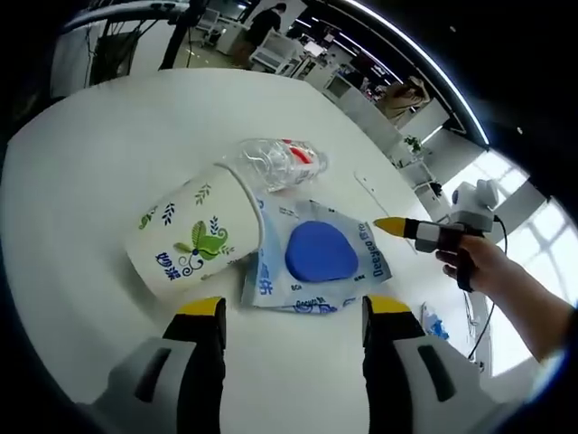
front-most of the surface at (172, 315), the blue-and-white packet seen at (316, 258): the surface at (172, 315)
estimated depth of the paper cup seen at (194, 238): 9.0cm
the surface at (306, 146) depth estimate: 22.7cm
